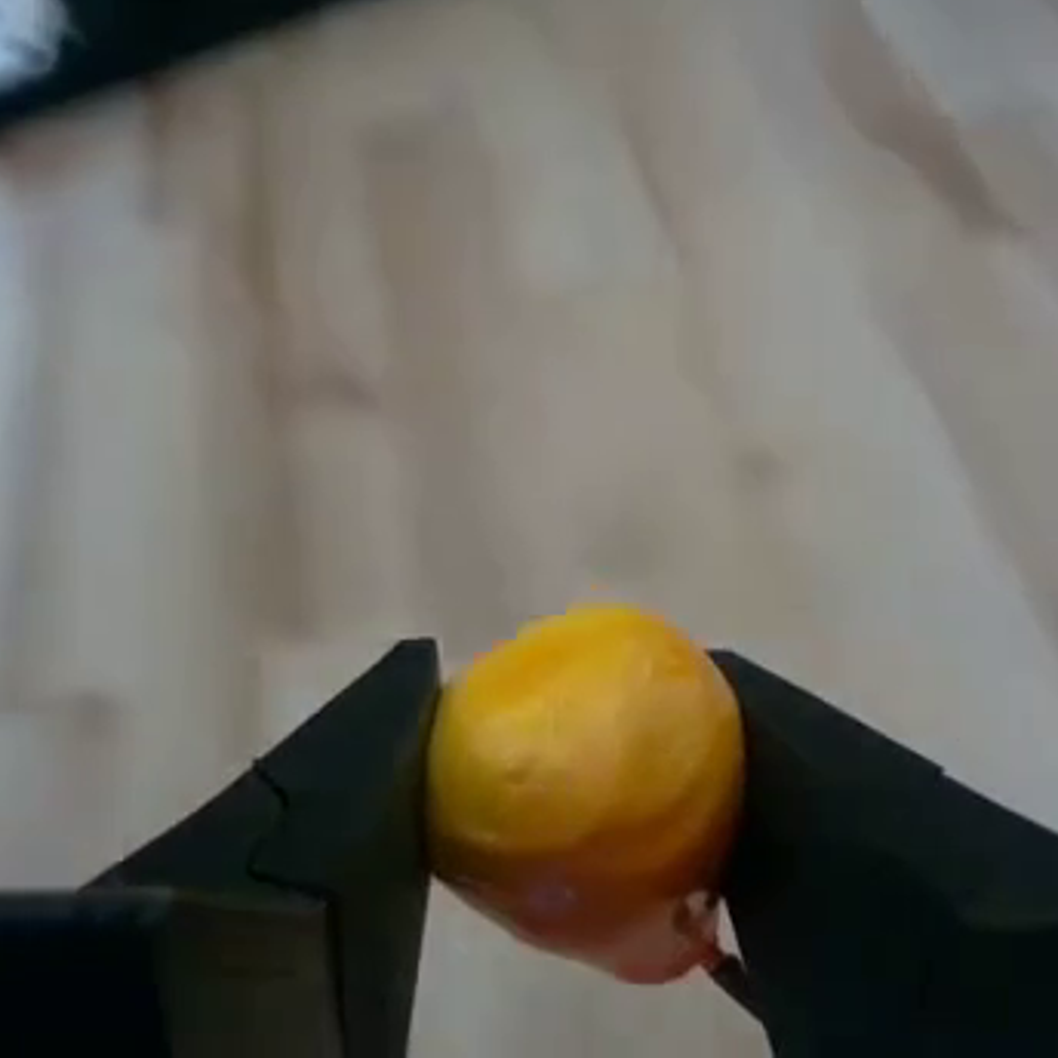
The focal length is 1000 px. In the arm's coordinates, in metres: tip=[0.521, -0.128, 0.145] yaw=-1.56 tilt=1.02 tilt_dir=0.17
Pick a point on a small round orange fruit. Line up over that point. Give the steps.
Small round orange fruit: at (588, 764)
Going straight down, the gripper lands at: (568, 686)
Error right in the image ≈ 0.005 m
Error up in the image ≈ -0.019 m
Image right, in the arm's axes = (cos(yaw), sin(yaw)) = (cos(-1.56), sin(-1.56)) = (0.011, -1.000)
Image up, in the arm's axes = (-sin(yaw), cos(yaw)) = (1.000, 0.011)
Move = error right × image right + error up × image up = 0.005 × (0.011, -1.000) + (-0.019) × (1.000, 0.011) = (-0.019, -0.005) m
Target = tip + move = (0.521, -0.128) + (-0.019, -0.005) = (0.502, -0.133) m
Length of the move = √((-0.019)² + (-0.005)²) = 0.01965 m
Lined up before moving (within 0.02 m)? 0.01965 < 0.02, so yes
